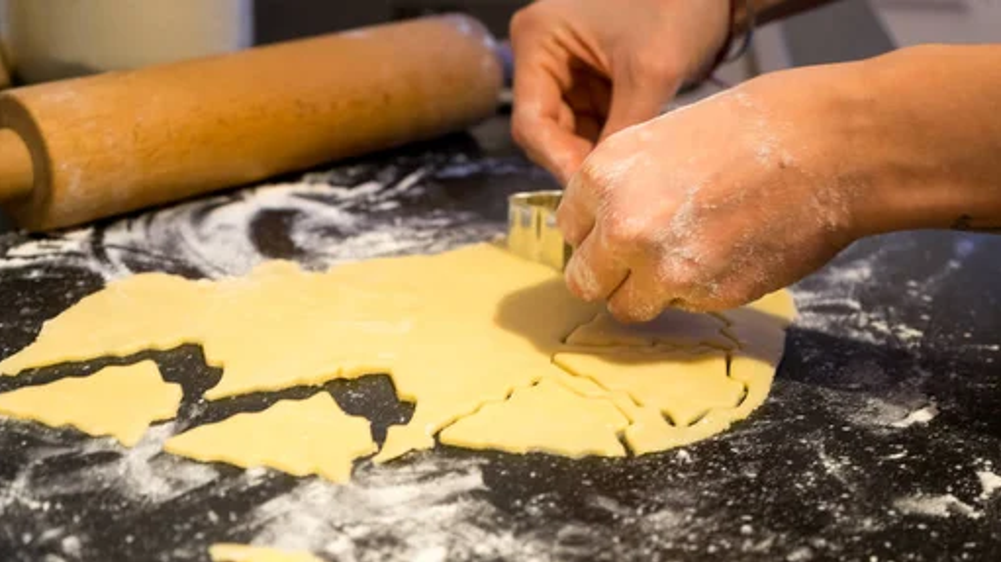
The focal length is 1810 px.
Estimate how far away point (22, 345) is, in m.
0.506
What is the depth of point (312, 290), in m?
0.544
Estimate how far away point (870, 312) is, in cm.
55.5
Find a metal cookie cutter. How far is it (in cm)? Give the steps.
Pixel: (537, 228)
Edge pixels: (524, 194), (555, 269)
Size in the image = sqrt((555 - 524)^2 + (269 - 194)^2) = 81 px
Physical size: about 2.5 cm
Distance from the camera = focal length * physical size / size in the image = 1810 * 2.5 / 81 = 55.9 cm
